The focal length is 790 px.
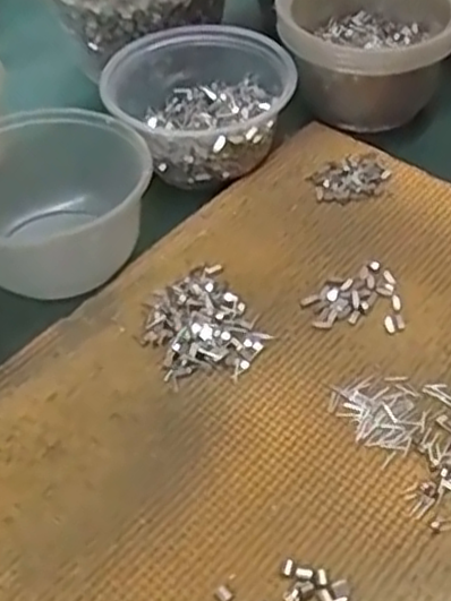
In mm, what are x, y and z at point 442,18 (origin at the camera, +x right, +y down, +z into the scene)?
(141, -184, 509)

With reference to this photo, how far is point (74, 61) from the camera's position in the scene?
23.21 inches

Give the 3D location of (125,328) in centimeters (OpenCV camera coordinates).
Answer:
(-5.1, 1.5, 40.8)

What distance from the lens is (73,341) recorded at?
15.99 inches

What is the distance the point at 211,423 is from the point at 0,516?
99 millimetres

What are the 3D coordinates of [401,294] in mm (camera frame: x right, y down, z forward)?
(92, -3, 407)

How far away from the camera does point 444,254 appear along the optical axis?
426 mm

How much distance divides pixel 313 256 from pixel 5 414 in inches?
7.05

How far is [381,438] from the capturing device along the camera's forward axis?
0.352m

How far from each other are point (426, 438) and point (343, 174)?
0.184 meters

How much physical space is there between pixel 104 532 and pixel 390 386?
0.146 metres

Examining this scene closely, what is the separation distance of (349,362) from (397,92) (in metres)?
0.195

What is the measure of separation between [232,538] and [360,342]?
0.119 meters

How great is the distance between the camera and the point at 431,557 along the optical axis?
0.313m

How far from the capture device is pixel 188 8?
518 mm

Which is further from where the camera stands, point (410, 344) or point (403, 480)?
point (410, 344)

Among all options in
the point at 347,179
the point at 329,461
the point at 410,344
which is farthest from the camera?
the point at 347,179

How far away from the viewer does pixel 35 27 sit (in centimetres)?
62.2

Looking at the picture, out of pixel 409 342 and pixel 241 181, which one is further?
pixel 241 181

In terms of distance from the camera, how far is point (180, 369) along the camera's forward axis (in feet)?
1.272

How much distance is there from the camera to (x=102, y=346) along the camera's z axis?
0.403m

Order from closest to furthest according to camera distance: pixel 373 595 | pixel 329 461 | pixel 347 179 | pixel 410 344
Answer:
pixel 373 595 → pixel 329 461 → pixel 410 344 → pixel 347 179

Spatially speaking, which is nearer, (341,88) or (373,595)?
(373,595)
